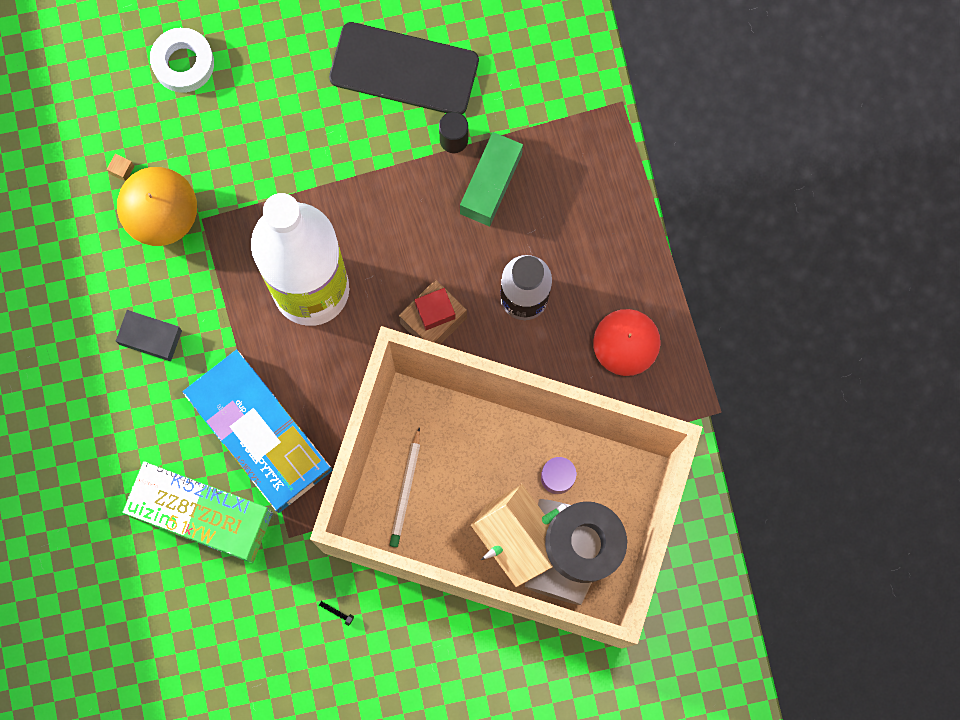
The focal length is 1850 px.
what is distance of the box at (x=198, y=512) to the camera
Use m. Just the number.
1.74

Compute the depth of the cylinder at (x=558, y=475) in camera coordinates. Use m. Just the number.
1.77

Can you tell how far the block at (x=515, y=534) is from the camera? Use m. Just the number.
1.67

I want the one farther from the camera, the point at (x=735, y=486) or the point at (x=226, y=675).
point at (x=735, y=486)

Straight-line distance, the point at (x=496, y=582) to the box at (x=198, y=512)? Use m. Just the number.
0.29

